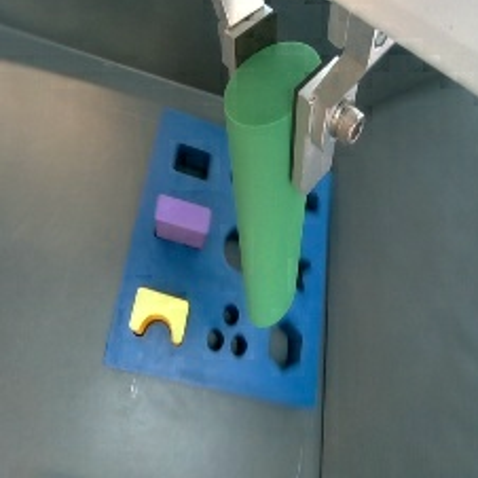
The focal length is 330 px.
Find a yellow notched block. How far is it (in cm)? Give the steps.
Location: (149, 305)
Edge pixels: (134, 309), (185, 322)
Size in the image = sqrt((185 - 134)**2 + (322 - 309)**2) = 53 px
Actual size ~ 4.7 cm
Depth = focal length * actual size / size in the image = 330 * 4.7 / 53 = 29.3 cm
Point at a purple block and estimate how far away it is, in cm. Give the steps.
Location: (178, 221)
Edge pixels: (155, 214), (208, 229)
Size in the image = sqrt((208 - 155)**2 + (229 - 214)**2) = 55 px
Actual size ~ 5.3 cm
Depth = focal length * actual size / size in the image = 330 * 5.3 / 55 = 31.8 cm
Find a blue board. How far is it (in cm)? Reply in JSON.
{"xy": [218, 350], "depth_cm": 38.0}
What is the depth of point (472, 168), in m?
0.395
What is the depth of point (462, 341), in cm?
35.6
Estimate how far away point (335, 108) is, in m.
0.115
